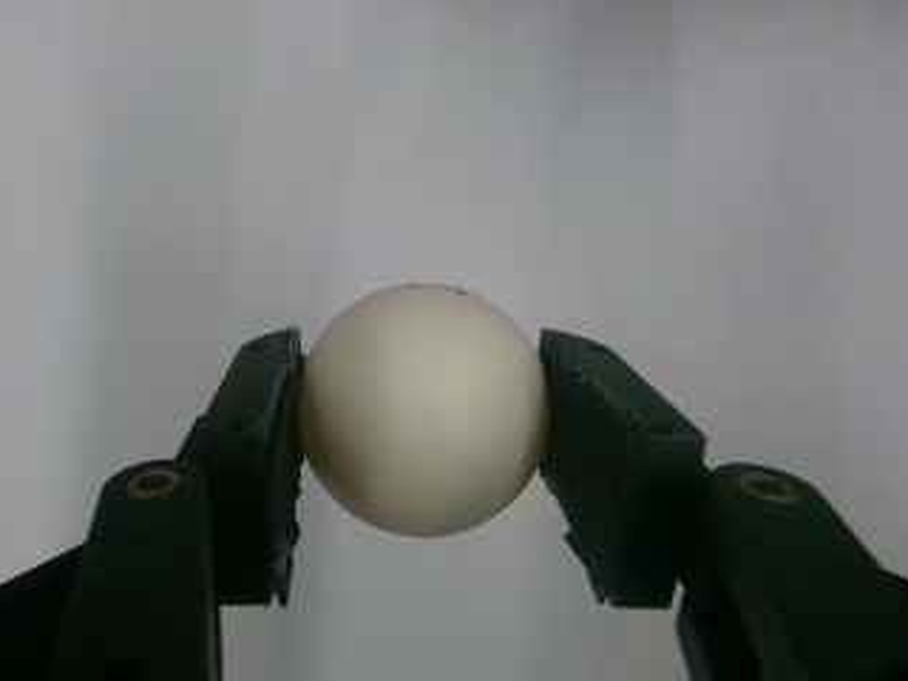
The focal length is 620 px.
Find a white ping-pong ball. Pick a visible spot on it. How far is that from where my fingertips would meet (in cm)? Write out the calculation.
Where the fingertips would meet: at (418, 381), depth ≈ 11.4 cm
White ping-pong ball: at (421, 387), depth ≈ 7.6 cm
Ahead = object depth - fingertip depth = 7.6 - 11.4 = -3.8 cm
Right of the fingertips ≈ -0.3 cm
Down from the fingertips ≈ -0.2 cm
Straight-line distance = sqrt(ahead^2 + right^2 + down^2) = sqrt((-3.8)^2 + (-0.3)^2 + (-0.2)^2) = 3.8 cm
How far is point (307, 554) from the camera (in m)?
0.256
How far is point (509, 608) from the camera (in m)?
0.245
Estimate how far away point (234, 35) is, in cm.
28.3
